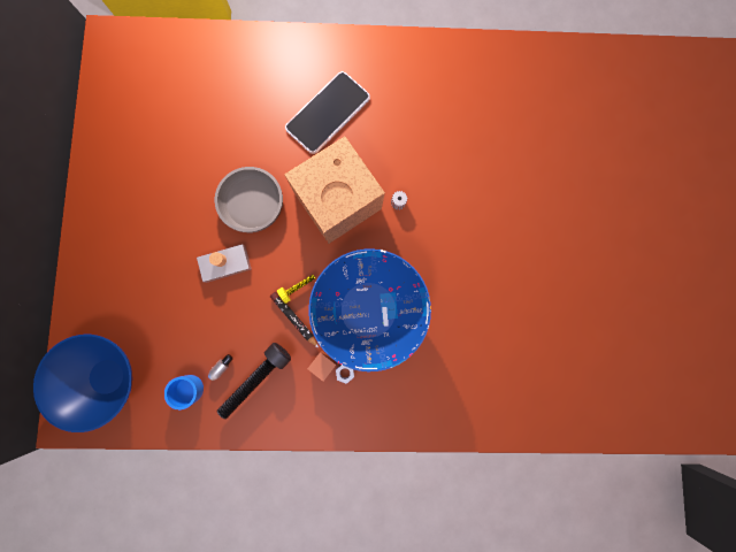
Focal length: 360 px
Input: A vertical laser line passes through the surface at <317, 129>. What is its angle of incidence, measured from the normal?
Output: 0 deg.
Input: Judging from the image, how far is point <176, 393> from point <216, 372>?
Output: 7.4 cm.
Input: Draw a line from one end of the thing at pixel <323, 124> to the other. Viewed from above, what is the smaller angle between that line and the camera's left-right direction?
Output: 47 deg.
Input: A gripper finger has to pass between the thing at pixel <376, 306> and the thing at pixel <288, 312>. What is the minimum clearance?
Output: 3.3 cm.
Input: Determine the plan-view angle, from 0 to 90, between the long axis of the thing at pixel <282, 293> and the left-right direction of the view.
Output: 33 deg.
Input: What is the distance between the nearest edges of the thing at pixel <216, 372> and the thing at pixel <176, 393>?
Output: 1.6 cm.
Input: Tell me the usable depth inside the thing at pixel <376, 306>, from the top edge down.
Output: 7.8 cm.
